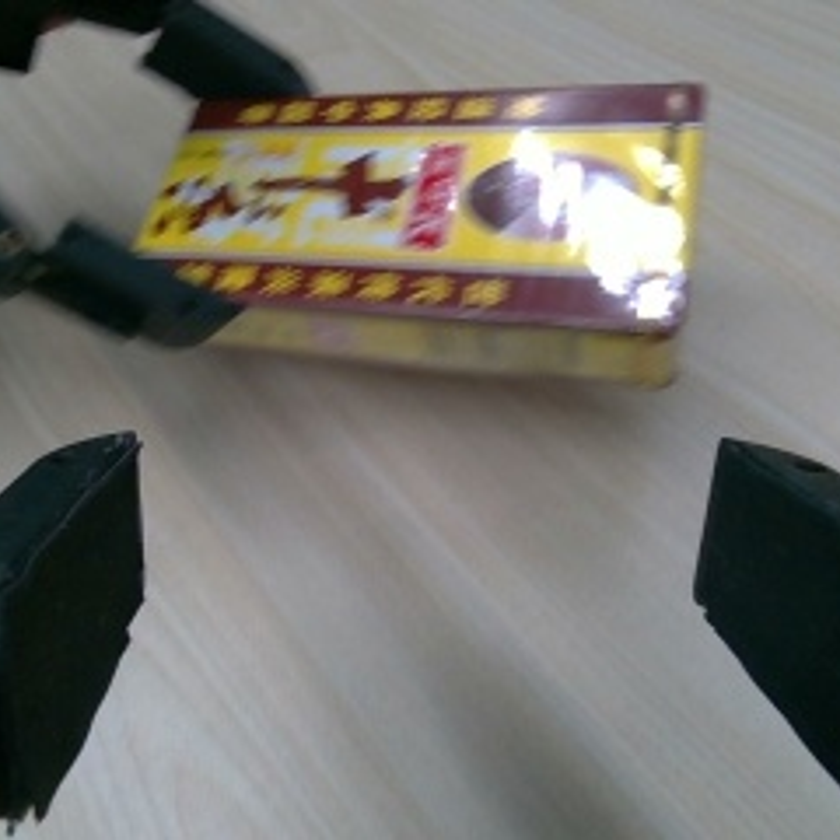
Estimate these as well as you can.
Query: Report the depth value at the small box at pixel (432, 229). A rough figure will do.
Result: 156 millimetres
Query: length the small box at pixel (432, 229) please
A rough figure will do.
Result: 118 millimetres
